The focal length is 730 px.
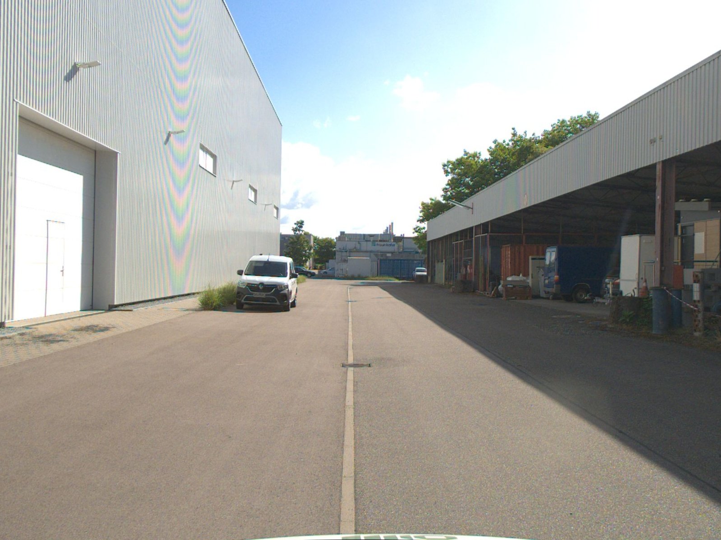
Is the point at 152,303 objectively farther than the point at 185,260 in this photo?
No

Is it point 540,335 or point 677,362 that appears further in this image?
point 540,335

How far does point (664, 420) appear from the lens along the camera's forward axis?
7.22 m

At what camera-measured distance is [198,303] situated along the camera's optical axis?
86.7ft

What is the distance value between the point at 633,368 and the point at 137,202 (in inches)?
667

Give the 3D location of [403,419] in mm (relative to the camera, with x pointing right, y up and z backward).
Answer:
(450, -1475, -7555)

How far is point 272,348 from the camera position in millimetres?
13880

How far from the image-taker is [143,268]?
943 inches

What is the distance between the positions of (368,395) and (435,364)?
117 inches

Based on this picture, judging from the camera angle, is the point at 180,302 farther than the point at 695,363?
Yes

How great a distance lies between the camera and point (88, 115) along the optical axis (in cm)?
1870

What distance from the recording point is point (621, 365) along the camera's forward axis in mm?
11075

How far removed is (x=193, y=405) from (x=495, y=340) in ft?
27.6

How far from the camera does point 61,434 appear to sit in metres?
6.36

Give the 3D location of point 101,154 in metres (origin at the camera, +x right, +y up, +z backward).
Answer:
(-7.51, 3.21, -21.08)

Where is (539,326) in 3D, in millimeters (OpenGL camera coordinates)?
(4586, -1375, -18613)

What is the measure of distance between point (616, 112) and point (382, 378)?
13.3m

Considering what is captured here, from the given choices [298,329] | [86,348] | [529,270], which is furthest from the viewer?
[529,270]

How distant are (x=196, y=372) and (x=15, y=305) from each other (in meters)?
6.36

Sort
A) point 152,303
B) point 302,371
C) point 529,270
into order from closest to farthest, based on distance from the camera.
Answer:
point 302,371 → point 152,303 → point 529,270

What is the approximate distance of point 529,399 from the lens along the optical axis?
8407 millimetres

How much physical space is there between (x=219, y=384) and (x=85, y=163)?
13.0 m

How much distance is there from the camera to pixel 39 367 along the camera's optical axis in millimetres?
10093
